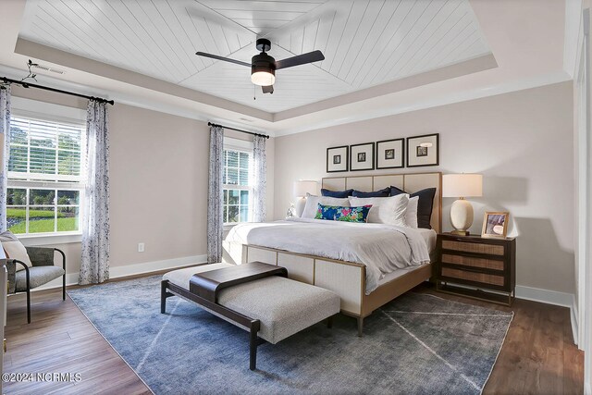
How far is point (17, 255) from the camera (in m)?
2.846
